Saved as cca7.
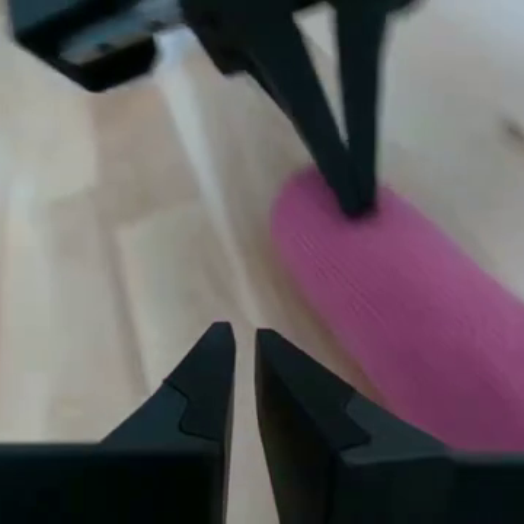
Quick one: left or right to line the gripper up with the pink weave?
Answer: Right.
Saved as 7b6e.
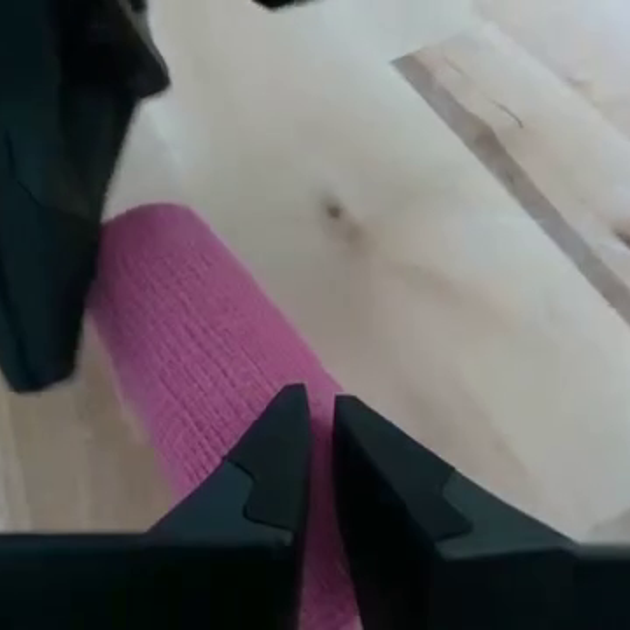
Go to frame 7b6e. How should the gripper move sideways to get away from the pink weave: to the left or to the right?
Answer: Right.
